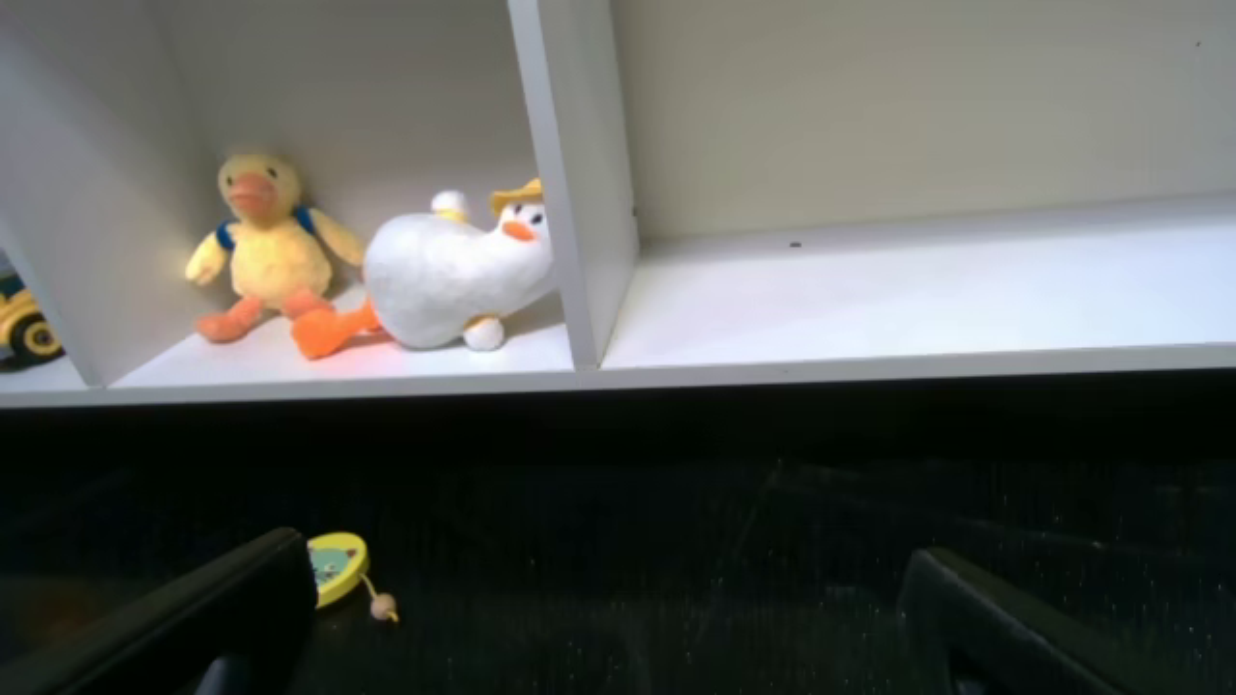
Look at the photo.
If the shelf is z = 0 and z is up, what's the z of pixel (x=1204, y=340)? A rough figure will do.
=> It's 0 in up.
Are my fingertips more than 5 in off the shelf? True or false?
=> False
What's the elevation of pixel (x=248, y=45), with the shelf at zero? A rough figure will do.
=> Its height is 7 in.
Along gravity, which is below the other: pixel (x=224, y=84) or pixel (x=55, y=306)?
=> Pixel (x=55, y=306) is lower.
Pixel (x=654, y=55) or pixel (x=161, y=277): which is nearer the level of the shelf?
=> Pixel (x=161, y=277) is lower.
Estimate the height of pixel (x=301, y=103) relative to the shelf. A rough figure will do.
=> Its height is 5 in.
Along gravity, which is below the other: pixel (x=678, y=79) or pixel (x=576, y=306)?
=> Pixel (x=576, y=306) is lower.
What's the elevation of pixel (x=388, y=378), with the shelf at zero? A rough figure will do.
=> Its height is 0 in.
